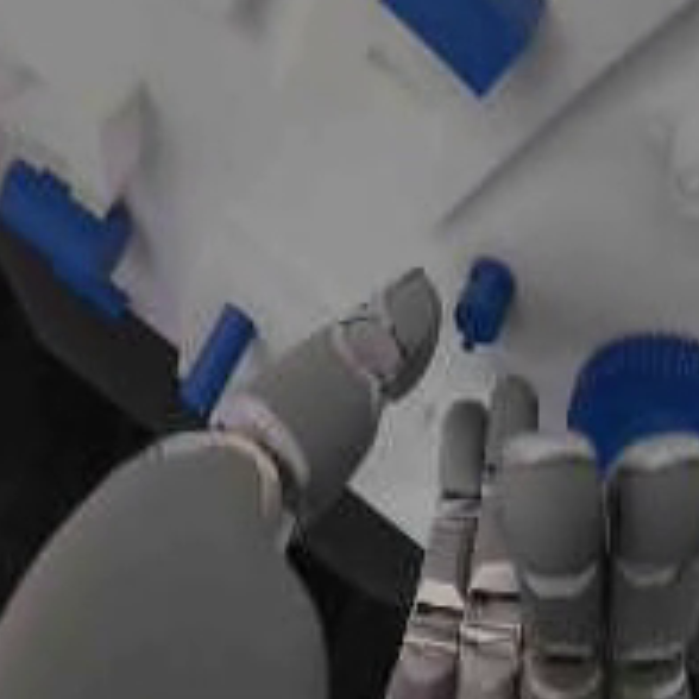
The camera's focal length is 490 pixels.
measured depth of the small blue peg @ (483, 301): 128 mm
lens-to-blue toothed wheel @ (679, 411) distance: 109 mm
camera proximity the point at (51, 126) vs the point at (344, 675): the point at (51, 126)
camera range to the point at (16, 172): 195 mm
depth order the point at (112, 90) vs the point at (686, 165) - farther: the point at (112, 90)
